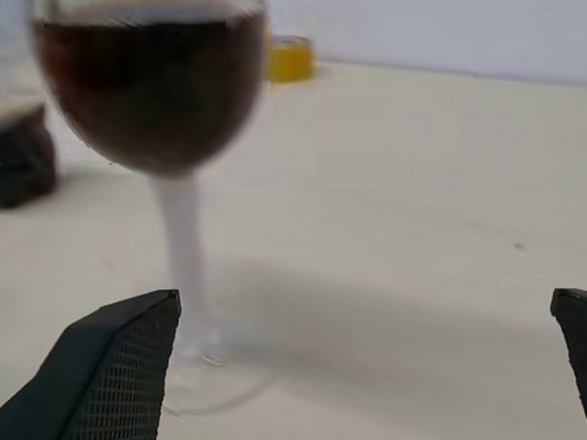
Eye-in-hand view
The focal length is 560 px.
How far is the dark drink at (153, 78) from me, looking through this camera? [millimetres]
164
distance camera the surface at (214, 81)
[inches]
6.8
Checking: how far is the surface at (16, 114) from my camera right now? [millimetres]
395
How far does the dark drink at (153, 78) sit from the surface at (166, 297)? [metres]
0.090
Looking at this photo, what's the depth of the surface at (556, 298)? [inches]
4.0
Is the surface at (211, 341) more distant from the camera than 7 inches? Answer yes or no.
yes
